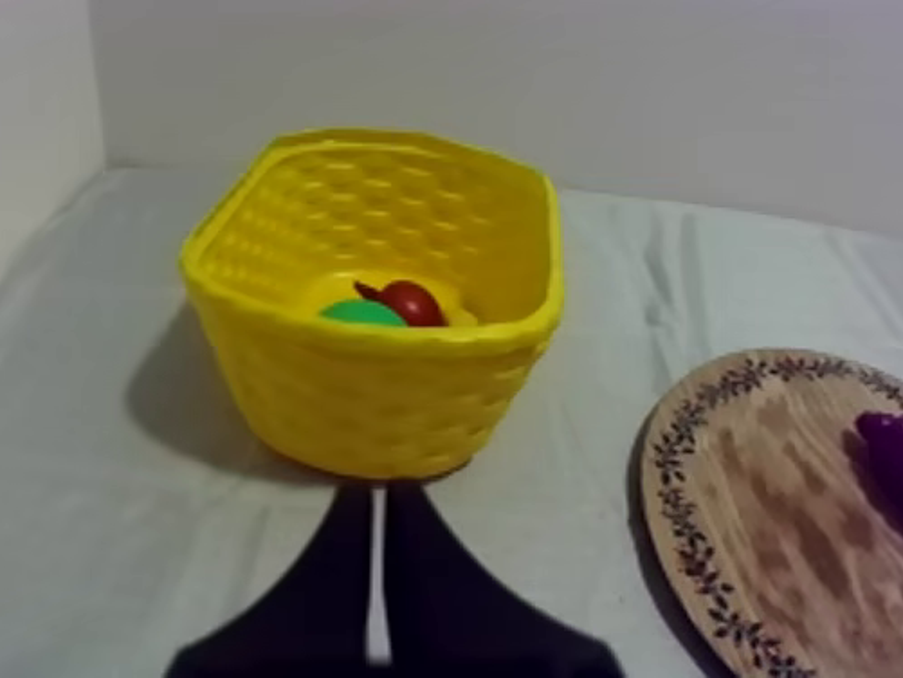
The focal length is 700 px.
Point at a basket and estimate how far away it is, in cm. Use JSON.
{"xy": [377, 401], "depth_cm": 31.8}
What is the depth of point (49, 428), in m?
0.40
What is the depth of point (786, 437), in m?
0.37
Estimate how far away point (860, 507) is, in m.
0.32
